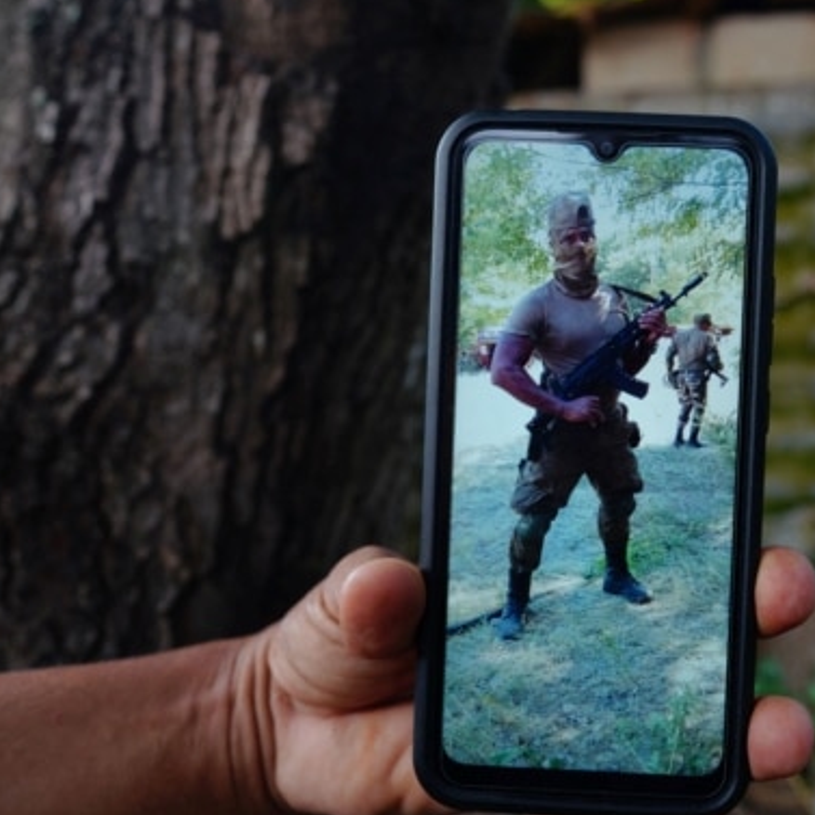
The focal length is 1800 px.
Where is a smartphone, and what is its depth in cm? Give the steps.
Location: (591, 461)
Endpoints: (578, 811), (610, 117)
Size in pixels = sqrt((610 - 578)^2 + (811 - 117)^2) = 695 px
Real size: about 16.8 cm
Distance from the camera = focal length * real size / size in pixels = 1800 * 16.8 / 695 = 43.5 cm
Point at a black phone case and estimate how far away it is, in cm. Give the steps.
Location: (744, 493)
Endpoints: (582, 811), (608, 117)
Size in pixels = sqrt((608 - 582)^2 + (811 - 117)^2) = 694 px
Real size: about 16.8 cm
Distance from the camera = focal length * real size / size in pixels = 1800 * 16.8 / 694 = 43.6 cm
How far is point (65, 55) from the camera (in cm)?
53.0
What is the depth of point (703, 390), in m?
0.433
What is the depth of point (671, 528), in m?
0.437
